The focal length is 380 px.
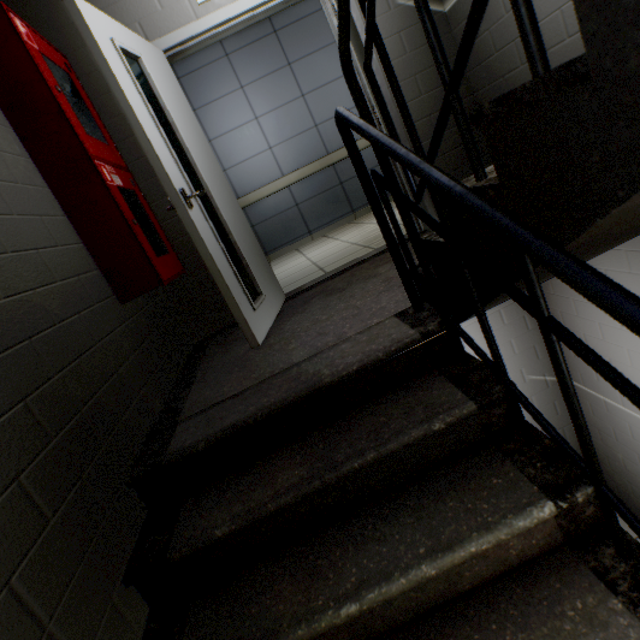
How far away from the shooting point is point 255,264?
2859 mm

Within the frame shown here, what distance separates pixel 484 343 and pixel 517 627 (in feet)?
9.58

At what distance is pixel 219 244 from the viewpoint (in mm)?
2348

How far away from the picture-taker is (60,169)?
2.00 metres

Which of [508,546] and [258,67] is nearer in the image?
[508,546]

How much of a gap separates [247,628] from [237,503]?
0.36 metres

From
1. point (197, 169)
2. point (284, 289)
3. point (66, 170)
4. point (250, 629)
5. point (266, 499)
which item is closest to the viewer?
point (250, 629)

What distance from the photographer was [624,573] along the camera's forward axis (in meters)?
1.08

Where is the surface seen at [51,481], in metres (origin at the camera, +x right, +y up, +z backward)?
(-0.85, -0.51, -1.21)

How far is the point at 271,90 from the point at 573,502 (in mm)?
6339

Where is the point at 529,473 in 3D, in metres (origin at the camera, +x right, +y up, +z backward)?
(0.64, -0.47, -1.25)

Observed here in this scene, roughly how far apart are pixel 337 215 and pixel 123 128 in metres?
4.05

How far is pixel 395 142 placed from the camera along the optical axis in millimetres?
1191

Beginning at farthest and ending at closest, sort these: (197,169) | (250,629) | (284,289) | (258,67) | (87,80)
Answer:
(258,67) > (284,289) > (87,80) > (197,169) > (250,629)

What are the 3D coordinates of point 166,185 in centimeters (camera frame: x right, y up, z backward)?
(-86, 75, -207)

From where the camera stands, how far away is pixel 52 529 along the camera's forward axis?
115 cm

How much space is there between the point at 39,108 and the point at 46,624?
88.7 inches

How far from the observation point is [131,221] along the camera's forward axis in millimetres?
2172

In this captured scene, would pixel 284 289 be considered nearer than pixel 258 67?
Yes

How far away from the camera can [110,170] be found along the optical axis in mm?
2215

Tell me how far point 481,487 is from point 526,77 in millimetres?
2680

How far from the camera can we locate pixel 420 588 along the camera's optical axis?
1.17 metres

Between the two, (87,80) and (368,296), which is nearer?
(368,296)
